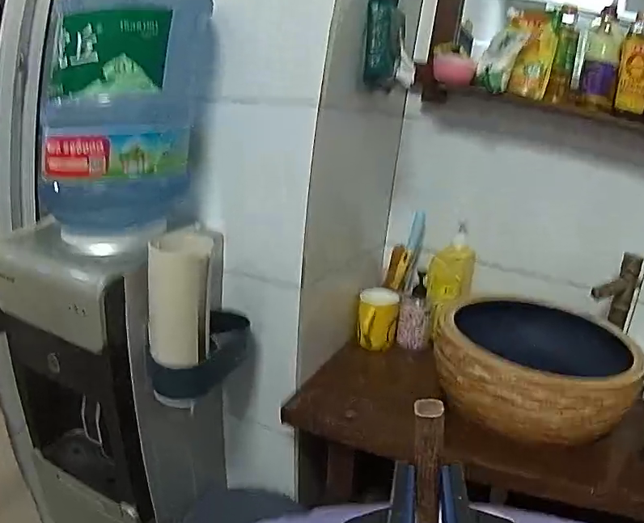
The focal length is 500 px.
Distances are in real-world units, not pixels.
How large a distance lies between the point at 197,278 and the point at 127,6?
0.40 metres

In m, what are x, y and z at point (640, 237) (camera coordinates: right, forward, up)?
(0.670, 0.909, 0.076)

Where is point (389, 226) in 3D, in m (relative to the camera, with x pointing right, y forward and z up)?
(0.156, 1.159, 0.082)

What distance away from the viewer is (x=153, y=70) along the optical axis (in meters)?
0.65

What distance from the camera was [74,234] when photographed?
0.73 meters

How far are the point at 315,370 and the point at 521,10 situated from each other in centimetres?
84.9

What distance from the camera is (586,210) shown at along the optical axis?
3.129 ft

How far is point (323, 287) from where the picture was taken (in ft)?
2.94

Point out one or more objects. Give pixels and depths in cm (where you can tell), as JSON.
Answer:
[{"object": "water dispenser", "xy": [101, 326]}, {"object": "dark wooden counter", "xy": [362, 403], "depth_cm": 83.0}, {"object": "woven basin", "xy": [539, 370]}]

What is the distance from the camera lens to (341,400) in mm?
835

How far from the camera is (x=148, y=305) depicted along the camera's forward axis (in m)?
0.70

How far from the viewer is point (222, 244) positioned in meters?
0.87

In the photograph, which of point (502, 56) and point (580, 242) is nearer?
point (502, 56)

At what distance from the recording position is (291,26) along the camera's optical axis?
2.391ft

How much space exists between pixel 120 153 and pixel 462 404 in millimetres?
655

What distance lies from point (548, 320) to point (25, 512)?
1208 millimetres

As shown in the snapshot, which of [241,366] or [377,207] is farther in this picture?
[377,207]

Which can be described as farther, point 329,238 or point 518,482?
point 329,238
